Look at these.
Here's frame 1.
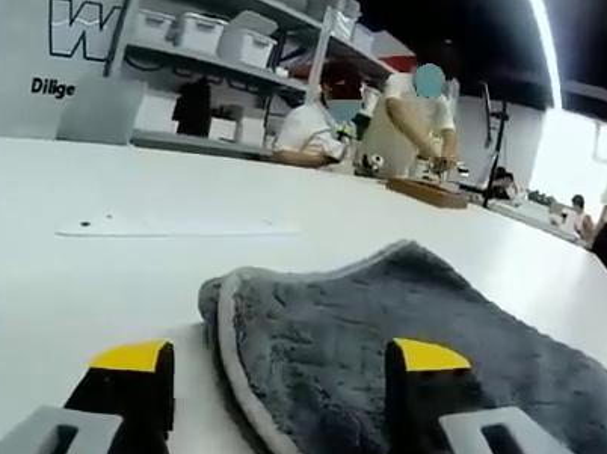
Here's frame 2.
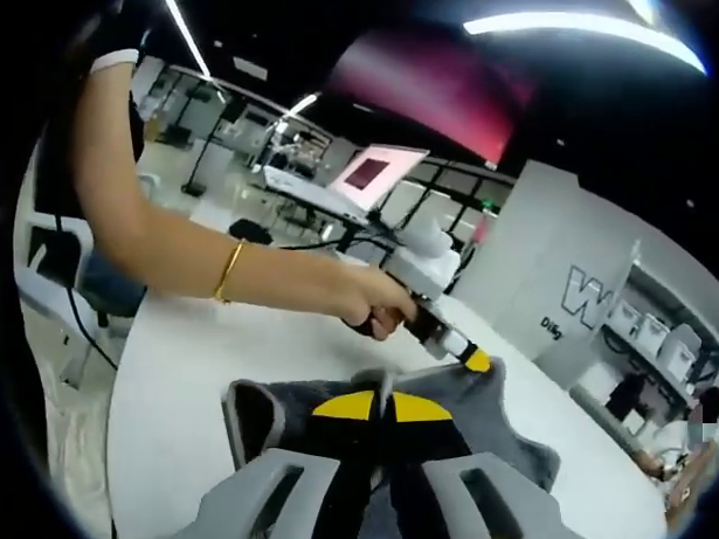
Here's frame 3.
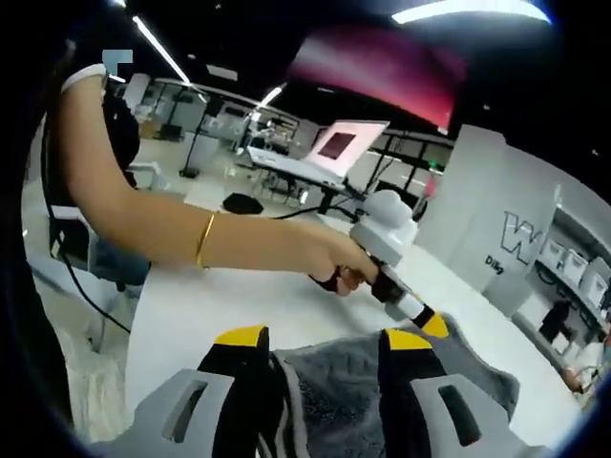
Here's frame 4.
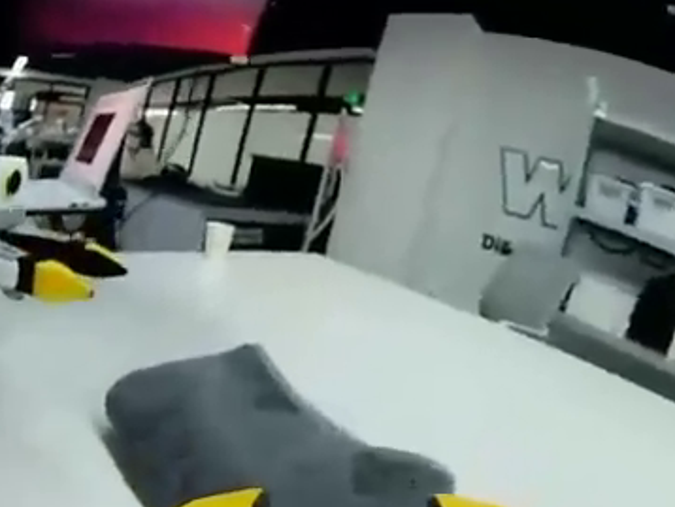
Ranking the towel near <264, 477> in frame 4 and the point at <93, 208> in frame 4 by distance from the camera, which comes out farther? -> The point at <93, 208> in frame 4 is more distant.
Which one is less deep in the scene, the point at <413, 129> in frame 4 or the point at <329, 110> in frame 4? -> The point at <413, 129> in frame 4 is nearer the lens.
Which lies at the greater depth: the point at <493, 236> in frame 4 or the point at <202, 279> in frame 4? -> The farther one is the point at <493, 236> in frame 4.
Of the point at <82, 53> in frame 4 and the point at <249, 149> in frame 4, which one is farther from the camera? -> The point at <249, 149> in frame 4.
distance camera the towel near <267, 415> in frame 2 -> Somewhere near 0.5ft.
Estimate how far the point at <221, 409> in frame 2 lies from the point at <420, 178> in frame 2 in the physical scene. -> About 16.9ft.
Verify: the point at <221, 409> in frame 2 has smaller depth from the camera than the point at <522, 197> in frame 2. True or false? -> true
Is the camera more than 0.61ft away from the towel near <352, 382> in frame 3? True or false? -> false
